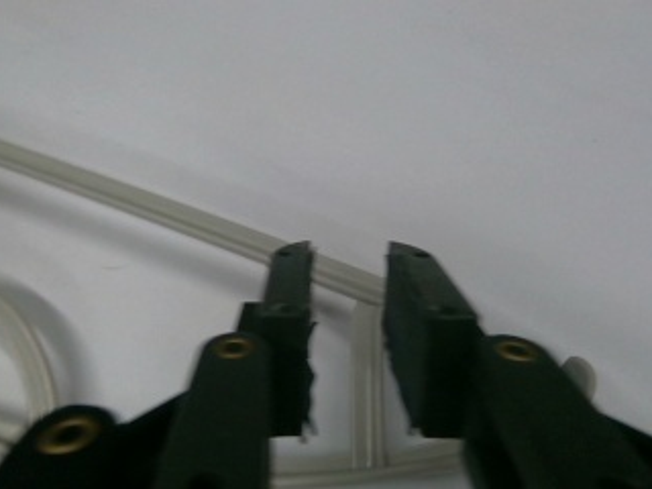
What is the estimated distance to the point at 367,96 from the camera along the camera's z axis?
223 millimetres

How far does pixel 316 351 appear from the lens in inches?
6.50

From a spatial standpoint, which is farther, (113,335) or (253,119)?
(253,119)

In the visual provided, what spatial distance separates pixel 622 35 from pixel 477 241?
0.155 m

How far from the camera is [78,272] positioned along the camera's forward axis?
0.589 ft

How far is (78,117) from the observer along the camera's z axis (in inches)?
8.65

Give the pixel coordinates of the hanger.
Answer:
[367,375]

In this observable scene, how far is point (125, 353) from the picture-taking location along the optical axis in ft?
0.538

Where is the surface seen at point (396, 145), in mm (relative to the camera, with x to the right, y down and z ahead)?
(33, -46, 208)

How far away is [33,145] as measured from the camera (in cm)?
21.1

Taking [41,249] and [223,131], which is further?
[223,131]

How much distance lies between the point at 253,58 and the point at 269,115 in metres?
0.043

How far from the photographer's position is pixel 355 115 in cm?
21.8

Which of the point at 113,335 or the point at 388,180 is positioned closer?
the point at 113,335

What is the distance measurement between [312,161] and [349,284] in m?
0.063

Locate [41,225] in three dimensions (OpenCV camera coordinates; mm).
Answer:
(-127, -9, 190)

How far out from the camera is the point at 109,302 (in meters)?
0.173

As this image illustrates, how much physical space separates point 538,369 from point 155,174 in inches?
7.19
